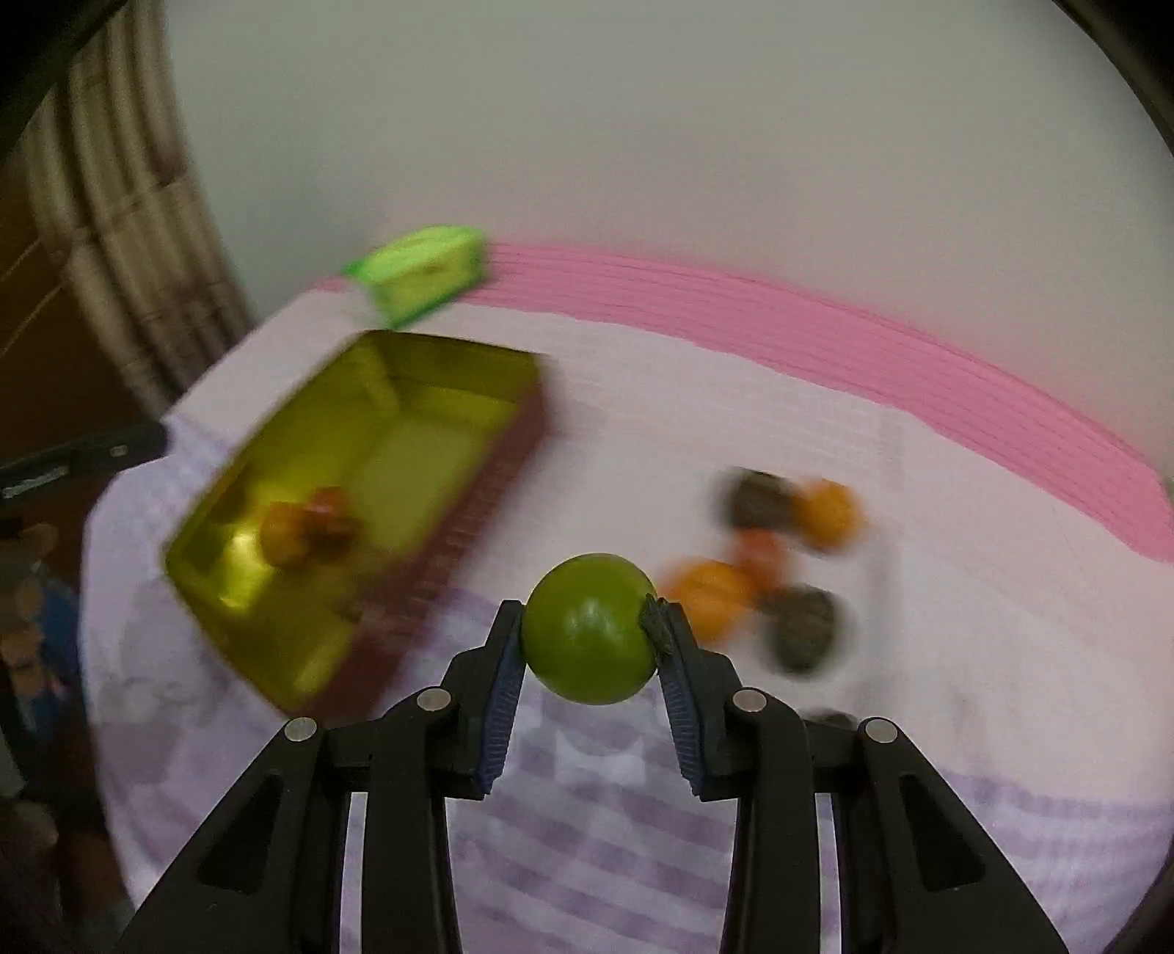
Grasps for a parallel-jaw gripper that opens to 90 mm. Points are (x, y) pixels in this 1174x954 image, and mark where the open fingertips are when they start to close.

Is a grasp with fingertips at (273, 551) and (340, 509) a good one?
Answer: No

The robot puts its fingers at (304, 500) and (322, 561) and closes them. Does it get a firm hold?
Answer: Yes

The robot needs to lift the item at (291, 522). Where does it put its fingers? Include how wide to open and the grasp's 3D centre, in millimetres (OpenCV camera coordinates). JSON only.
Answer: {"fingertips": [[253, 563], [363, 496]], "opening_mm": 88, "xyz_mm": [-172, 20, 239]}

